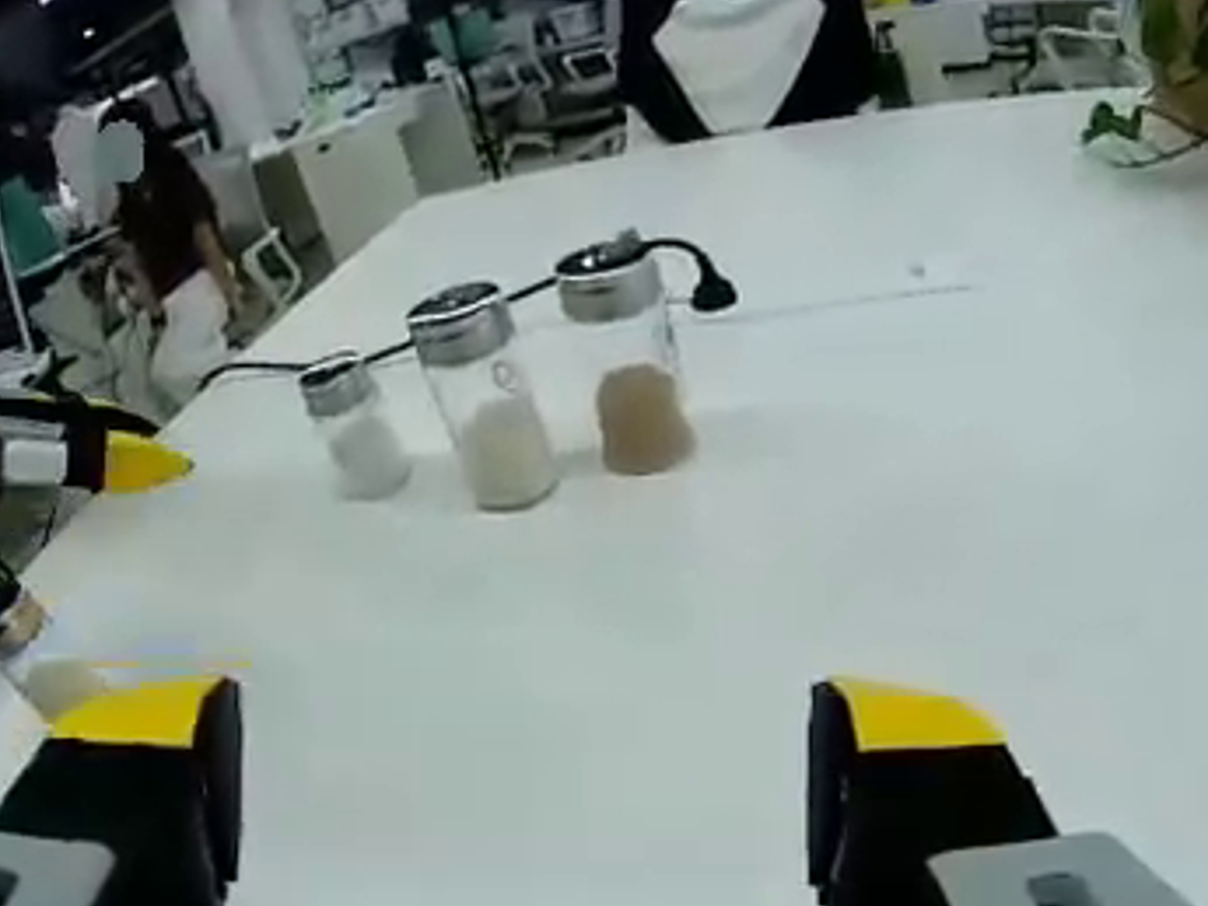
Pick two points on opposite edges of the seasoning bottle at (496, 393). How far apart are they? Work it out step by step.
True span ≈ 4.7 cm
Opposite edges: (443, 412), (526, 384)
Span in pixels = √((526 − 443)² + (412 − 384)²) = 88 px
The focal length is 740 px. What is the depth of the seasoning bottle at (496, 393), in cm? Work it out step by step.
Distance = focal length × true span ÷ span in pixels = 740 × 4.7 ÷ 88 = 39.5 cm
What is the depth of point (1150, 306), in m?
0.373
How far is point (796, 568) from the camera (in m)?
0.313
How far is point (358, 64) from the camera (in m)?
5.317
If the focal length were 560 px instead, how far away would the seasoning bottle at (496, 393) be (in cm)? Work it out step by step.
Distance = focal length × true span ÷ span in pixels = 560 × 4.7 ÷ 88 = 29.9 cm
